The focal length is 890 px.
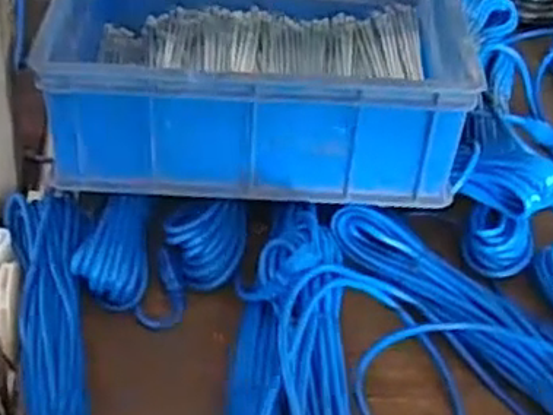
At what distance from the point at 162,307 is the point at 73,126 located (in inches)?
7.46

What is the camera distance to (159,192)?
33.89 inches

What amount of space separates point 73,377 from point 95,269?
121mm

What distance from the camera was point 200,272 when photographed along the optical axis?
2.764 feet

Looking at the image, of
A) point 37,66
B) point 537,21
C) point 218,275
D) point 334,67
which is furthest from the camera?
point 537,21

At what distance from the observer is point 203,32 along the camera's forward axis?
1.018 meters

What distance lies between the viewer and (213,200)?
86.7cm

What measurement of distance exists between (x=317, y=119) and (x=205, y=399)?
0.283m

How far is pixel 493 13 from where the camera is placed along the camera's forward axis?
1204 mm

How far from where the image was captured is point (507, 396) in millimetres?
804

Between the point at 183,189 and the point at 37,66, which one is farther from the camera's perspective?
the point at 183,189

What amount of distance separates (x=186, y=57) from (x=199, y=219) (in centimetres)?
22.1

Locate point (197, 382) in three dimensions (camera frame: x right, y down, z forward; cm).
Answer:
(-7.5, 16.4, 85.0)

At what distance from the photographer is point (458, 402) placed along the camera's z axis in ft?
2.608

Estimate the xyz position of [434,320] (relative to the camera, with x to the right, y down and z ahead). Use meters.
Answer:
(0.146, 0.104, 0.838)

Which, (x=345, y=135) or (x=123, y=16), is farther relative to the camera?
(x=123, y=16)

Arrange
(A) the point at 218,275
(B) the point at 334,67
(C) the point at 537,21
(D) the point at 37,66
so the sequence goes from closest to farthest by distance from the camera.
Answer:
(D) the point at 37,66 → (A) the point at 218,275 → (B) the point at 334,67 → (C) the point at 537,21

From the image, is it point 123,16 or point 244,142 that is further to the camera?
point 123,16

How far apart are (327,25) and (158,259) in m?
0.370

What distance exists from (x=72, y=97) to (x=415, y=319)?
0.375 meters

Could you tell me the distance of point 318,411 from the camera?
725 millimetres

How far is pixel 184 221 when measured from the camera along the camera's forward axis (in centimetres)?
85.2

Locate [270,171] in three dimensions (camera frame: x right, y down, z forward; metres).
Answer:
(-0.006, -0.034, 0.841)
